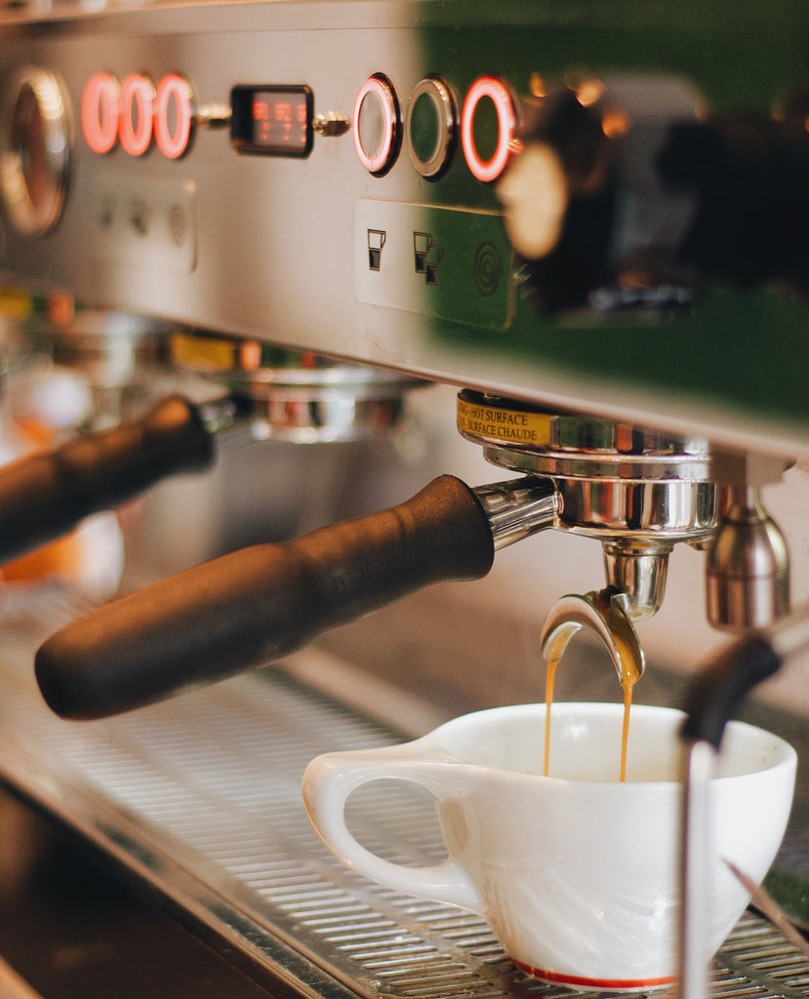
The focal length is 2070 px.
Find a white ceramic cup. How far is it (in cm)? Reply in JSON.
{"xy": [570, 832], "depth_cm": 51.8}
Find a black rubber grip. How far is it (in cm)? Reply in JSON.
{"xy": [260, 604], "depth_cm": 50.9}
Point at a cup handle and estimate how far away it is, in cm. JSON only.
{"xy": [341, 841], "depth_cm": 54.2}
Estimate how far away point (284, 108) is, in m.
0.551
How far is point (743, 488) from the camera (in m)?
0.448
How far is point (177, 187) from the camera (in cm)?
60.7
